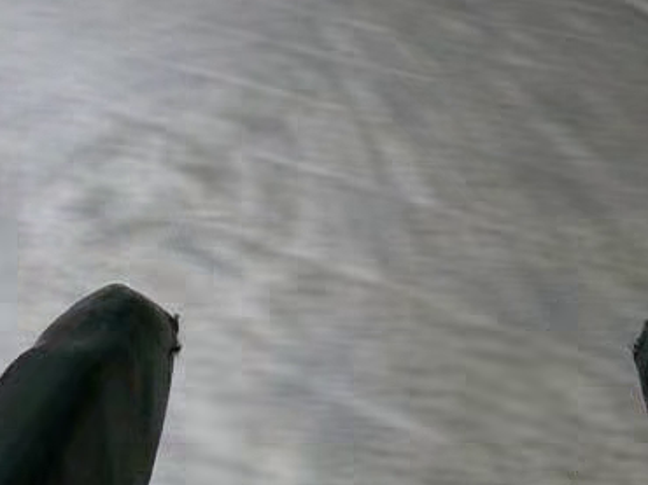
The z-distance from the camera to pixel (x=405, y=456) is 36.4 cm.
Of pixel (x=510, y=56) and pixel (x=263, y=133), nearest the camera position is pixel (x=263, y=133).
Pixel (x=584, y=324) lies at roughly 43.6 cm from the camera.
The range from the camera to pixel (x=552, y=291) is 45.9 cm.
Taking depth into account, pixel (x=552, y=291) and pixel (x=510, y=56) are 35.2 cm apart.
